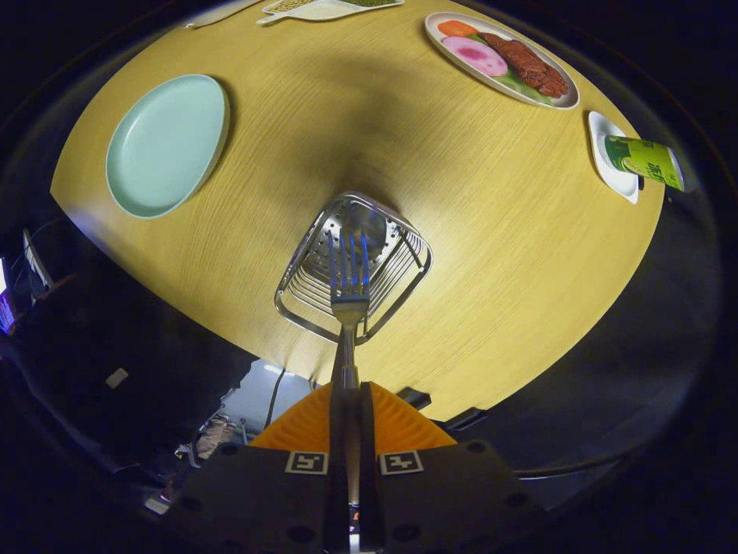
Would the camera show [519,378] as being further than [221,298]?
Yes

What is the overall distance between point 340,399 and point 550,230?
27.6 cm

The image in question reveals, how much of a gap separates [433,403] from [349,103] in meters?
0.453

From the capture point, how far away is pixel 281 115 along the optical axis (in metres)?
0.182

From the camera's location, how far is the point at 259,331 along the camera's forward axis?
0.280m

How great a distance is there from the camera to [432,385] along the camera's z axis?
31.6cm

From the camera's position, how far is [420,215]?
224mm

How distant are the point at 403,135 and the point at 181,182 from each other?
9.36 inches

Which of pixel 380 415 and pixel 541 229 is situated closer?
pixel 380 415

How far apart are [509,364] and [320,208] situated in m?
0.336

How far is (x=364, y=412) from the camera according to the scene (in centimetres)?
10.1

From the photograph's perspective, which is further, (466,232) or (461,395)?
(461,395)

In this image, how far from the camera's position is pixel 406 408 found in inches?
4.08

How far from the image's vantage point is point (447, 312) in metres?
0.266

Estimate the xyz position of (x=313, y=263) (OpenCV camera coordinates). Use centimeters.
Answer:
(-5.2, -1.5, 23.3)

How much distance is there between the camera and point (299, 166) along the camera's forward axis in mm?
207

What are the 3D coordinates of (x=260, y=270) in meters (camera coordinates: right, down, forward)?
(-0.114, -0.009, 0.248)
